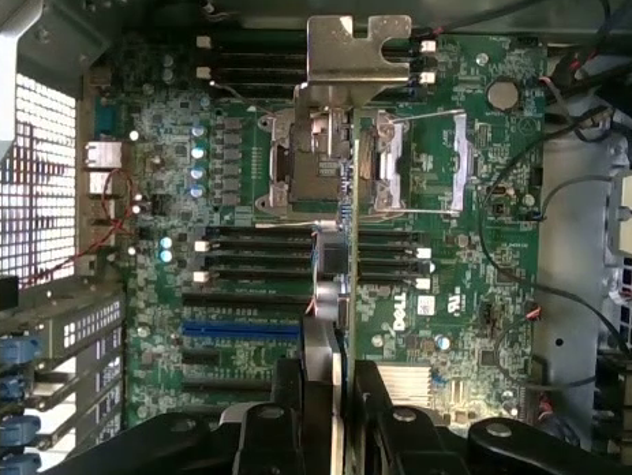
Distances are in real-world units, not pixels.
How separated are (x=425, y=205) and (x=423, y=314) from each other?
75 mm

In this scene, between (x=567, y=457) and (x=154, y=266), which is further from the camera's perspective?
(x=154, y=266)

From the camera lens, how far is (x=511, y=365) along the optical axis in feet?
1.24

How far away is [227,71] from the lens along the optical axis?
1.182ft

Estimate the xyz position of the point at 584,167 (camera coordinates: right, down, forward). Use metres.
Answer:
(0.186, -0.049, 0.382)

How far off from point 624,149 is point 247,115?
0.26 meters

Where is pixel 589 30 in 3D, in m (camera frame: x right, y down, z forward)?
(0.172, -0.130, 0.345)

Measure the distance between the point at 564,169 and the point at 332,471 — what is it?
0.32m

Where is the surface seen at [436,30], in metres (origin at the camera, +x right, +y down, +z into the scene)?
(0.078, -0.135, 0.353)

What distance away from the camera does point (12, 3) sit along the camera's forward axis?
224 mm

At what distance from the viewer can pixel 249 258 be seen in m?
0.37

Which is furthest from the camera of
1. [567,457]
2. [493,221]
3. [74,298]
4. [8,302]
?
[493,221]

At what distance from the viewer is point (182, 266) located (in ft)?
1.22

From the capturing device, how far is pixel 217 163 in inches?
14.45

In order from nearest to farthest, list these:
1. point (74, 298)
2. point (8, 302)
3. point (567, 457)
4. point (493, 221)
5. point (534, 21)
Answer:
point (567, 457), point (8, 302), point (74, 298), point (534, 21), point (493, 221)

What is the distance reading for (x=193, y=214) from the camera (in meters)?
0.37

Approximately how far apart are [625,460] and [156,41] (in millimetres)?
389

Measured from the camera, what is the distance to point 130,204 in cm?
36.6

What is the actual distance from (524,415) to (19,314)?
32.8cm

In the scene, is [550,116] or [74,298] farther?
[550,116]

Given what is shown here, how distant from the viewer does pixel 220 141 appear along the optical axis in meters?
0.37
